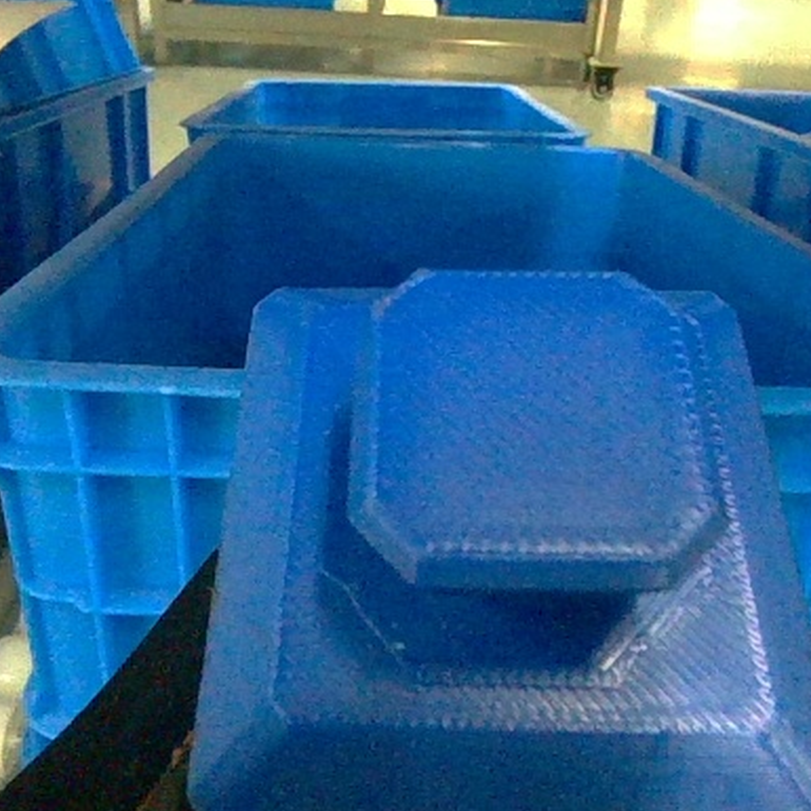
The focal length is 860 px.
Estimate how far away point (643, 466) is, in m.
0.06
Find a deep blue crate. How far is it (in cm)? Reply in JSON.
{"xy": [506, 525], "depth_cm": 5.6}
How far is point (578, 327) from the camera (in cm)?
6.7
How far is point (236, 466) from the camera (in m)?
0.07
